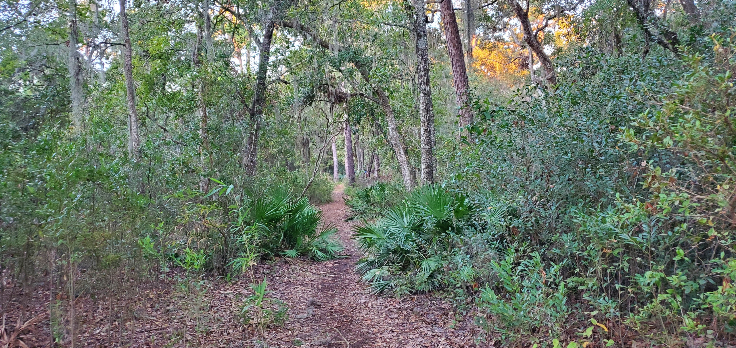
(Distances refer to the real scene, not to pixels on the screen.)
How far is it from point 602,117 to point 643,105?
32 centimetres

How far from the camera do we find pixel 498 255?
378 centimetres

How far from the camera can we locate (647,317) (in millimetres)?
2572

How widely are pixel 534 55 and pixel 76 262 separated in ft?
54.5

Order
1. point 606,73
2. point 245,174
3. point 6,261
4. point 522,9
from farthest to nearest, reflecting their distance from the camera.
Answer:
point 522,9
point 245,174
point 606,73
point 6,261

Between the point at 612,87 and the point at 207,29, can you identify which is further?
the point at 207,29

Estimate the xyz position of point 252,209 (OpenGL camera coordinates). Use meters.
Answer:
(-1.96, -0.60, -6.54)

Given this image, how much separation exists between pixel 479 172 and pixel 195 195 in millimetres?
3159

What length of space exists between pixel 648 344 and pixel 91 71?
11334 mm

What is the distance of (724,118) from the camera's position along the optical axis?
7.16ft

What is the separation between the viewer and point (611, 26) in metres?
8.88

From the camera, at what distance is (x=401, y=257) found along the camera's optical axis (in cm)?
559

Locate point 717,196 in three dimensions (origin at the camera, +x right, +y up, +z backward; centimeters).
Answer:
(183, -12, -202)

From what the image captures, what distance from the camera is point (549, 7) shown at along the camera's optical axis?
40.5 feet

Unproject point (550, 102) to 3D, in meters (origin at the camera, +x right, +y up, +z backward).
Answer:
(1.97, 0.77, -4.15)

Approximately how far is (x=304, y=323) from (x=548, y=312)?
2795mm

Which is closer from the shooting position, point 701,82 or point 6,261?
point 701,82

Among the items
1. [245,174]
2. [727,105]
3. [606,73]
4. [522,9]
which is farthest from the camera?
[522,9]

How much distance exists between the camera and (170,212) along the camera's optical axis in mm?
5168

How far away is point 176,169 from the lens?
5988 millimetres

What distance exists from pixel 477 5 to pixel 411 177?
5.58 m

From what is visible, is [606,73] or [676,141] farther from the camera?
[606,73]

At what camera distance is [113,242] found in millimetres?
3490
